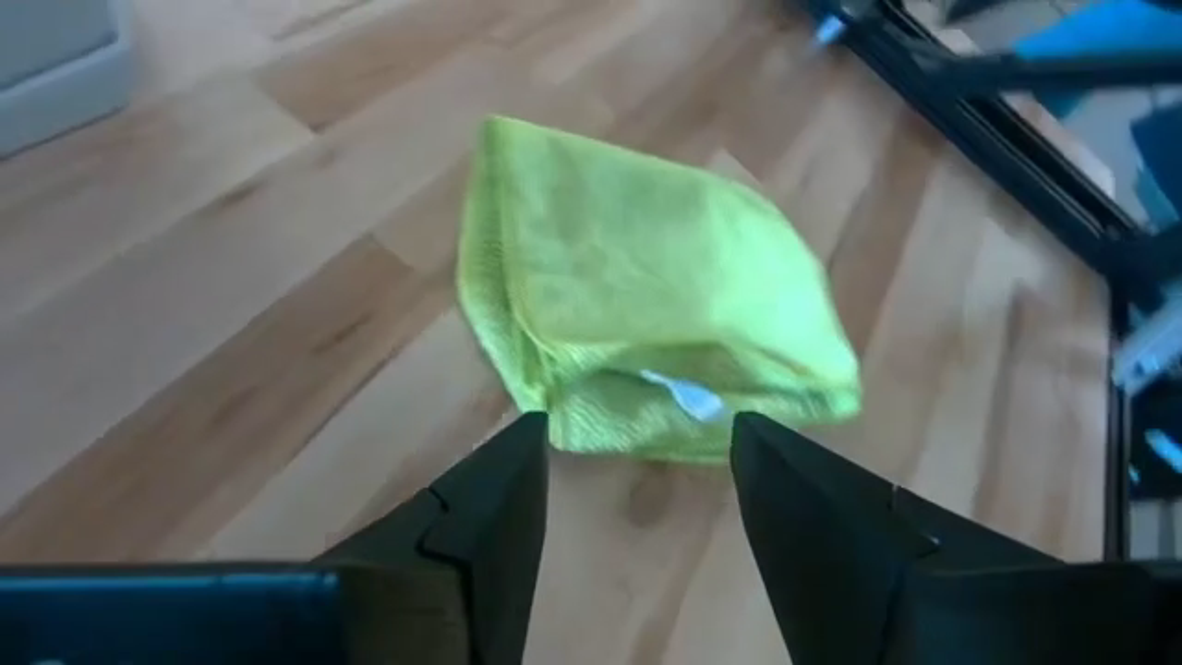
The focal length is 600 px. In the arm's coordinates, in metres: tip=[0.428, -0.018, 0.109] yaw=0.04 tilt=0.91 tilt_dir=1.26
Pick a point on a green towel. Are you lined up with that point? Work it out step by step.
Green towel: pixel (647, 278)
Going straight down, the gripper lands at: (481, 543)
Gap right in the image ≈ 0.061 m
Gap up in the image ≈ 0.117 m
Image right, in the arm's axes = (cos(yaw), sin(yaw)) = (cos(0.04), sin(0.04)) = (0.999, 0.040)
Image up, in the arm's axes = (-sin(yaw), cos(yaw)) = (-0.040, 0.999)
Move = gap right × image right + gap up × image up = 0.061 × (0.999, 0.040) + 0.117 × (-0.040, 0.999) = (0.056, 0.119) m
Goal = tip + move = (0.428, -0.018) + (0.056, 0.119) = (0.484, 0.101) m
Length of the move = √(0.056² + 0.119²) = 0.132 m
Lined up (within 0.02 m)? 0.132 ≥ 0.02, so no
